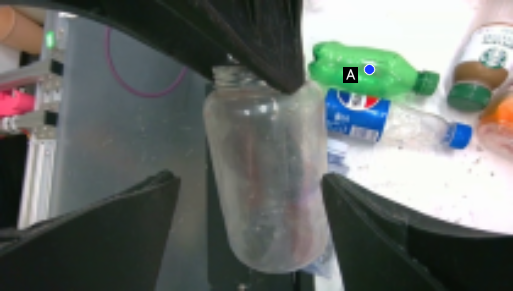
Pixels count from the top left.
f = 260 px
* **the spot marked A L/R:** right
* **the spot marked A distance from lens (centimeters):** 33.2
